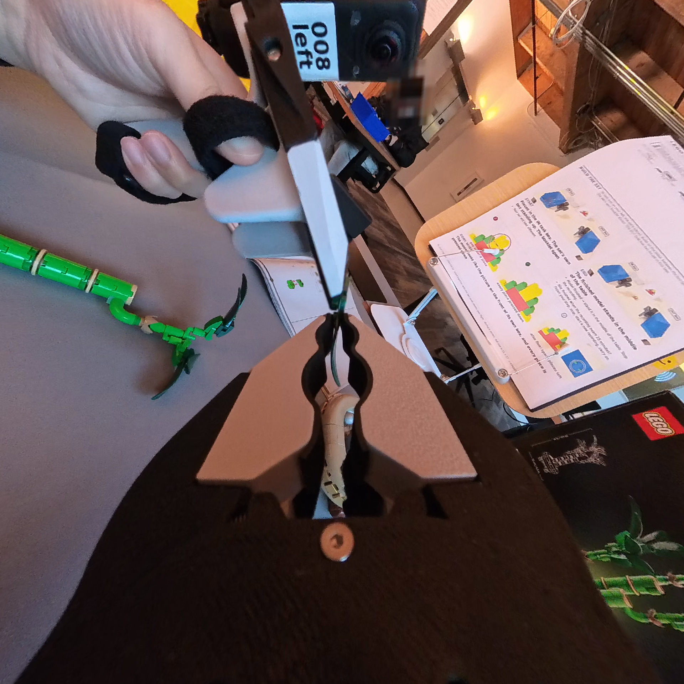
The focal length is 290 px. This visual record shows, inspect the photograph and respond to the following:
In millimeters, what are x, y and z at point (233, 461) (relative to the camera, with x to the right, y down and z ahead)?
(-26, 28, 68)

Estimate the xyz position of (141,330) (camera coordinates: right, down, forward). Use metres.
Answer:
(-0.149, -0.009, 0.213)

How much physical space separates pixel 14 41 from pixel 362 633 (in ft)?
0.820

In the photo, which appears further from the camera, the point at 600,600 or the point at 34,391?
the point at 34,391

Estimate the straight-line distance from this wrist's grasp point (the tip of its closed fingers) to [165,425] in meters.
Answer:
0.142

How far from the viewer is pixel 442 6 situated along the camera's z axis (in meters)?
2.564

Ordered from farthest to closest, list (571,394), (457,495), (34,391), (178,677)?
(571,394)
(34,391)
(457,495)
(178,677)

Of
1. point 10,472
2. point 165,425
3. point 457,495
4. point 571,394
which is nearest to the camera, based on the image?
point 457,495

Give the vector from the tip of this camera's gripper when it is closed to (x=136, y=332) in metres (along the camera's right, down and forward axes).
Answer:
(-0.149, 0.006, 0.057)

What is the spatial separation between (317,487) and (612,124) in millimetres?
7141

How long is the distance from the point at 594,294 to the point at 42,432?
21.95 inches

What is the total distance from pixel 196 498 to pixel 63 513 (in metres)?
0.143

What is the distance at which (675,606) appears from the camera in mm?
213

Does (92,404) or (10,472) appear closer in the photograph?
(10,472)

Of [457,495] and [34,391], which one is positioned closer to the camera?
[457,495]

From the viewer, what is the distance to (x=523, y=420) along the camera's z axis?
3566 mm

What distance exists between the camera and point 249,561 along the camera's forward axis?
4.8 cm

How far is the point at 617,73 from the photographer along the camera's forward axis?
10.486 feet

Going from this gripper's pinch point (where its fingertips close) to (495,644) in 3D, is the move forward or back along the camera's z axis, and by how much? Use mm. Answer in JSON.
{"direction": "back", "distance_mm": 114}

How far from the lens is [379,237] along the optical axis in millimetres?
3657

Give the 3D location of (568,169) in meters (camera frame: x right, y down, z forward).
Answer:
(0.328, -0.249, 0.415)

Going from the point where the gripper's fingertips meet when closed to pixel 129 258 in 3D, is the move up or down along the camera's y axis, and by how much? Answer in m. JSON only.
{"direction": "up", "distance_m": 0.056}

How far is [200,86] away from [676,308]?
53.0 centimetres

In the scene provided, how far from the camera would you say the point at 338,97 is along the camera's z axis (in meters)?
1.931

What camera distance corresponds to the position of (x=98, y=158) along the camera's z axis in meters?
0.155

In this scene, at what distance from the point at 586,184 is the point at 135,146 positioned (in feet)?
1.758

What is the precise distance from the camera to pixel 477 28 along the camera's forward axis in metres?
4.727
